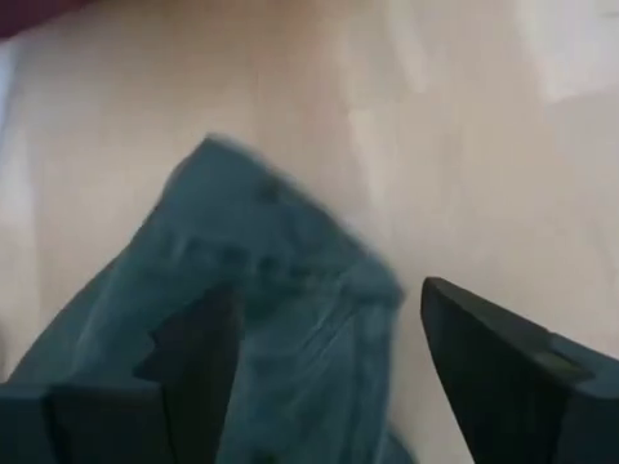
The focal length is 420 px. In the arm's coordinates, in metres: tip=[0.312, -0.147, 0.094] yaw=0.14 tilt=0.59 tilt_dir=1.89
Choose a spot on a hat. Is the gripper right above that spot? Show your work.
Hat: pixel (259, 297)
Where the gripper would land: (332, 316)
Offset right in the picture ≈ -0.034 m
Offset up in the picture ≈ 0.009 m
Picture right, in the arm's axes = (cos(yaw), sin(yaw)) = (cos(0.14), sin(0.14)) = (0.990, 0.140)
Picture up, in the arm's axes = (-sin(yaw), cos(yaw)) = (-0.140, 0.990)
Move = offset right × picture right + offset up × picture up = -0.034 × (0.990, 0.140) + 0.009 × (-0.140, 0.990) = (-0.035, 0.004) m
Target = tip + move = (0.312, -0.147) + (-0.035, 0.004) = (0.277, -0.143) m
Distance to move = √((-0.035)² + 0.004²) = 0.035 m
Lined up (within 0.02 m)? 0.035 ≥ 0.02, so no
